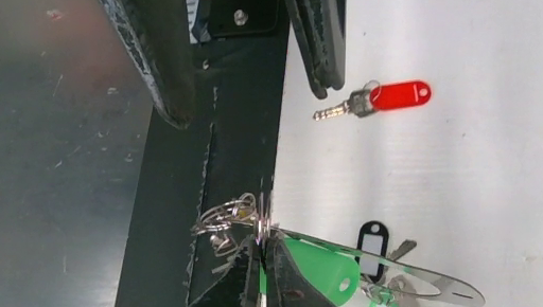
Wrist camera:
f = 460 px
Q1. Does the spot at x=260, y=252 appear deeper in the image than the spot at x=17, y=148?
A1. No.

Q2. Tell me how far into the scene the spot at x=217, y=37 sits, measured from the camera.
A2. Around 44.8 centimeters.

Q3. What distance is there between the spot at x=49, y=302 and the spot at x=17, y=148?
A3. 16.8 centimeters

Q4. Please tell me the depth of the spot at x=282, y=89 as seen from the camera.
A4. Maybe 41.0 centimeters.

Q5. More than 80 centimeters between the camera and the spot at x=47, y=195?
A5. No.

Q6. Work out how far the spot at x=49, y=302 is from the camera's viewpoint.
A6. 39.4 centimeters, roughly.

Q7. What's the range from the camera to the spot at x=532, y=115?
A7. Approximately 34.6 centimeters.

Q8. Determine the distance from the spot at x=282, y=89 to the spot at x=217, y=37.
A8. ~9.0 centimeters

